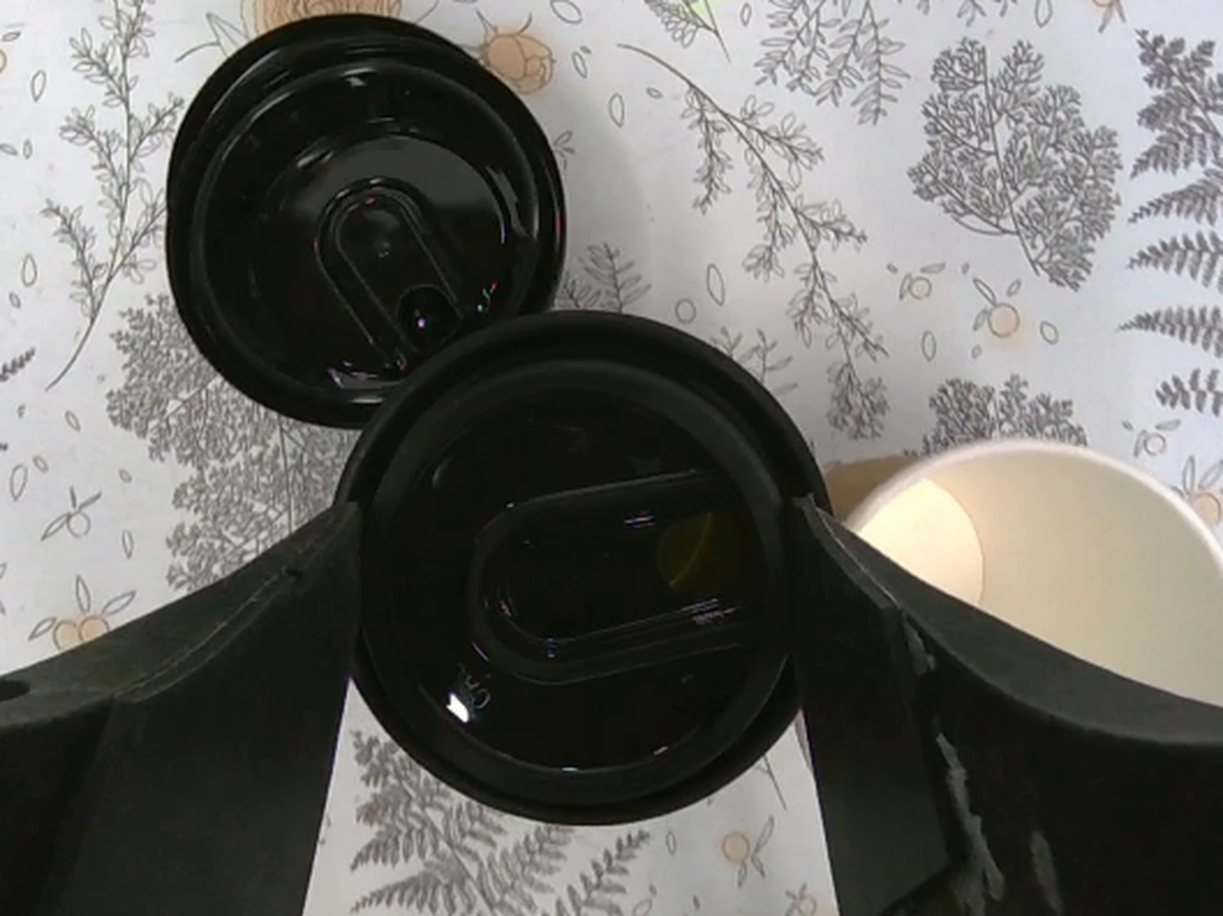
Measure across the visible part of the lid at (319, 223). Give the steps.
Physical size ≈ 9.0 cm
Opposite edges: (182, 311), (516, 100)
Size in pixels = √((516 - 182)² + (311 - 100)²) = 395 px
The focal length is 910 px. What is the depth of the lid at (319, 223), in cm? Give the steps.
Distance = focal length · physical size / size in pixels = 910 · 9.0 / 395 = 20.7 cm
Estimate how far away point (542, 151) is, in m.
0.210
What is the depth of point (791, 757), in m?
0.262
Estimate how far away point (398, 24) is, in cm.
21.3
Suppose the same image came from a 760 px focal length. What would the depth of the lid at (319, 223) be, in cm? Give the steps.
Distance = focal length · physical size / size in pixels = 760 · 9.0 / 395 = 17.3 cm
